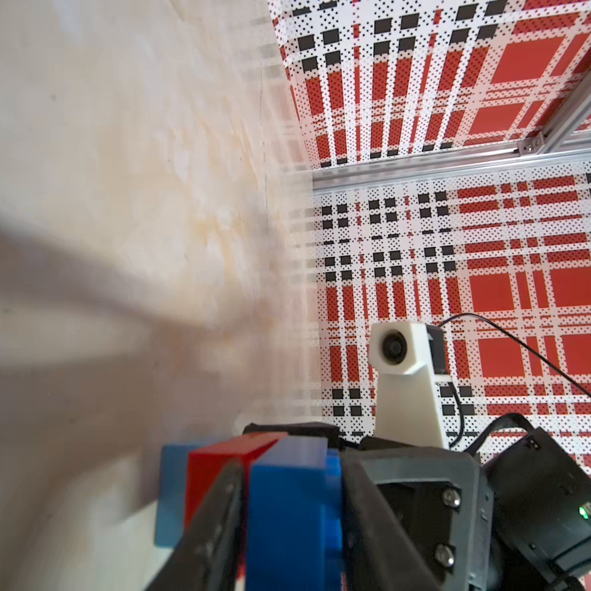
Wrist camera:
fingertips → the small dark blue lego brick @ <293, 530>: 24 mm
